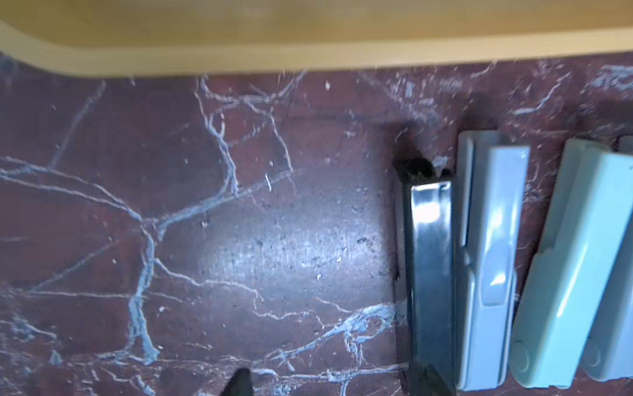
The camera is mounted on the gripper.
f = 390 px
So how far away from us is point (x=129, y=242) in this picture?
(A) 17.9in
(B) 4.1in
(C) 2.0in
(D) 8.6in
D

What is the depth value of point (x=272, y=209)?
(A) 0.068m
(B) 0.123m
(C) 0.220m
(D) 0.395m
C

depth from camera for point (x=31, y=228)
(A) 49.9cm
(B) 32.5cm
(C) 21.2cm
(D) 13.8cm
C

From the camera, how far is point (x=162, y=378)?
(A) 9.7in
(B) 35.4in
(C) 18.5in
A

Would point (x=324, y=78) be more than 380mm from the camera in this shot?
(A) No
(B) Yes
A

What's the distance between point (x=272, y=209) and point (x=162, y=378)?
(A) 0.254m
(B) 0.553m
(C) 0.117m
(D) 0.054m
C

